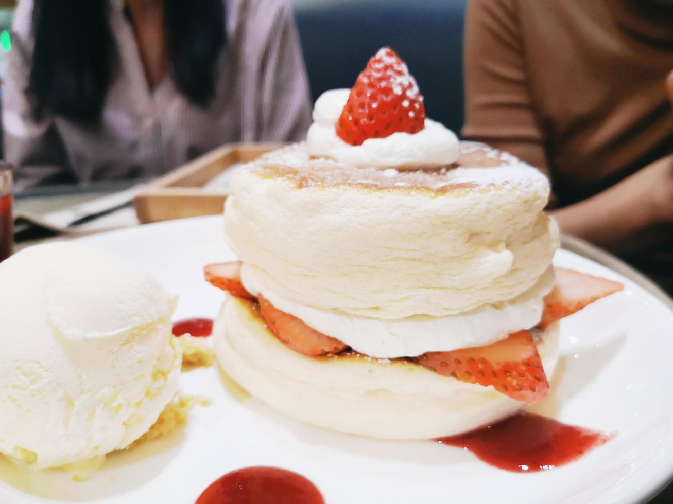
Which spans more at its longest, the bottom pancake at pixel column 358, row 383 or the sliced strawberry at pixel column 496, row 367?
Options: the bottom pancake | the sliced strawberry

the bottom pancake

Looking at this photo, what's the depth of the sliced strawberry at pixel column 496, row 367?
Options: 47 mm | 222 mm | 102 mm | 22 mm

222 mm

